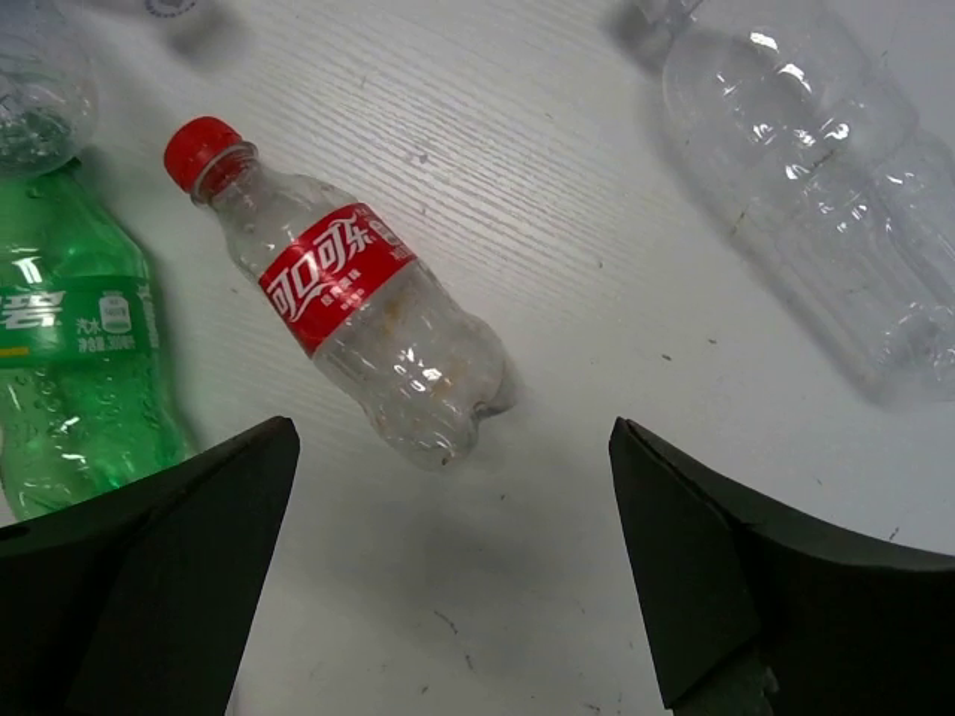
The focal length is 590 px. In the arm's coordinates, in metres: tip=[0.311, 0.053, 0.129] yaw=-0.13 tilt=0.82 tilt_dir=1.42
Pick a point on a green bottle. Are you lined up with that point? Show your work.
Green bottle: pixel (91, 424)
Going straight down, the gripper lands at: (457, 399)
Offset right in the picture ≈ -0.136 m
Offset up in the picture ≈ -0.010 m
Picture right, in the arm's axes = (cos(yaw), sin(yaw)) = (cos(-0.13), sin(-0.13)) = (0.992, -0.130)
Picture up, in the arm's axes = (-sin(yaw), cos(yaw)) = (0.130, 0.992)
Move = offset right * picture right + offset up * picture up = -0.136 * (0.992, -0.130) + (-0.010) * (0.130, 0.992) = (-0.136, 0.008) m
Target = tip + move = (0.311, 0.053) + (-0.136, 0.008) = (0.175, 0.061) m
Length of the move = sqrt((-0.136)^2 + 0.008^2) = 0.136 m
Lined up (within 0.02 m)? 0.136 >= 0.02, so no
